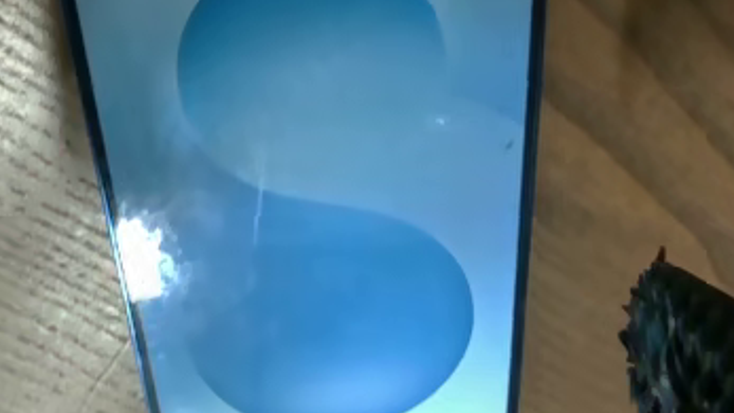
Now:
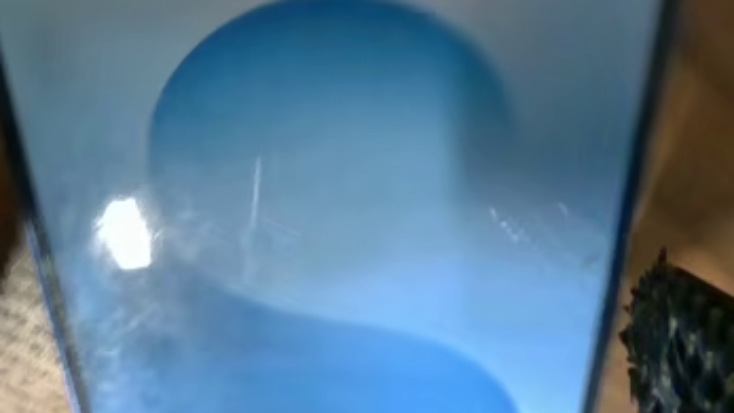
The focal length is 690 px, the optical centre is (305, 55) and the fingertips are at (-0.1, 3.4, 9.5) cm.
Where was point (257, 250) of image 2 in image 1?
[263, 144]
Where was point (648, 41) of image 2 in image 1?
out of view
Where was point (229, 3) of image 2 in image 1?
out of view
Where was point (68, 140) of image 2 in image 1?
[121, 64]
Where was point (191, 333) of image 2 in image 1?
[214, 220]
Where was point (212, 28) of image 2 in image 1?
out of view
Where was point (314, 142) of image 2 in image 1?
[294, 60]
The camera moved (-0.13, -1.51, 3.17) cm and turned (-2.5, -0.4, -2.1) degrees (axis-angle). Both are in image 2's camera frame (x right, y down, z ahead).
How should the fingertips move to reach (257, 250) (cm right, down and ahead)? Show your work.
Match in image 1: (263, 144)
Lens distortion: small
Without the rotation = (263, 144) rotated by (2.5, 0.4, 2.1) degrees = (265, 112)
Disparity in y = 112 - 250 = -138 px
Pixels from centre = 112 - 55 = 57 px
Depth = (focal length × move down - pixels from centre × move ahead) / disparity = (690 × (-1.51) - 57 × 3.17) / (-138) = (-1041.9 - 180.69) / (-138) = -1222.59 / (-138) = 8.9 cm
Right of the camera = (x - centre x) × depth / focal length = (257 - 305) × 8.9 / 690 = -0.6 cm
Down from the camera = (y - centre y) × depth / focal length = (250 - 55) × 8.9 / 690 = 2.5 cm
Offset = (right, down, depth) - fingertips = (-0.6, 2.5, 8.9) - (-0.1, 3.4, 9.5) = (-0.5, -0.9, -0.6) cm
Between the fingers? maybe
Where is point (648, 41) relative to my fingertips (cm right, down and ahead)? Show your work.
Match in image 1: out of view, so can't triangulate
Depth by eye ≈ 8.6 cm
Right of the camera = (x - centre x) × depth / focal length = (648 - 305) × 8.6 / 690 = 4.3 cm
Down from the camera = (y - centre y) × depth / focal length = (41 - 55) × 8.6 / 690 = -0.2 cm
Offset = (right, down, depth) - fingertips = (4.3, -0.2, 8.6) - (-0.1, 3.4, 9.5) = (4.4, -3.6, -0.9) cm
Between the fingers? no
